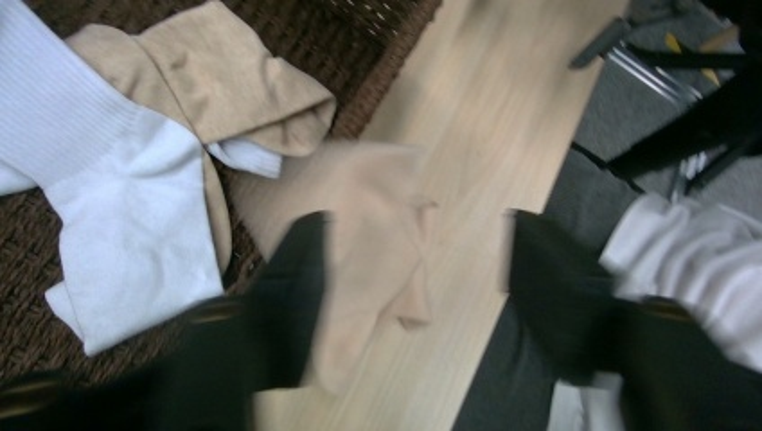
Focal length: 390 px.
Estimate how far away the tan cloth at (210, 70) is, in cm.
24.3
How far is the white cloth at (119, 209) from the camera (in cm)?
21.1
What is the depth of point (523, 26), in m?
0.345
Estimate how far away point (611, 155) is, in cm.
112.6
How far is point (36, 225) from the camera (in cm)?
22.8
